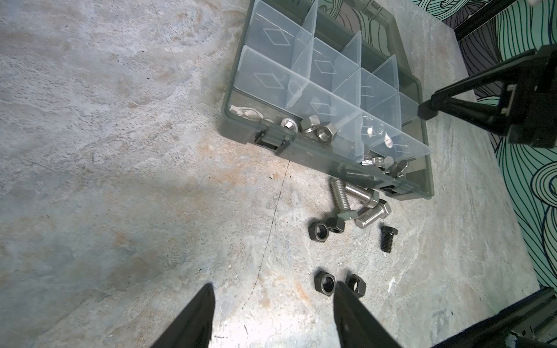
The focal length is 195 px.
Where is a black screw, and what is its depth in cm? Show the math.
Pixel: (387, 239)
Edges: (381, 250), (390, 226)
Span in pixels = sqrt((390 - 381)**2 + (250 - 226)**2) = 26 px
Physical span ~ 3.3 cm
Distance from the camera = focal length * physical span / span in pixels = 195 * 3.3 / 26 = 24.8 cm
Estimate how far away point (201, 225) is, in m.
0.184
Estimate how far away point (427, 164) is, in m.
0.285
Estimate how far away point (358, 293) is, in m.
0.216
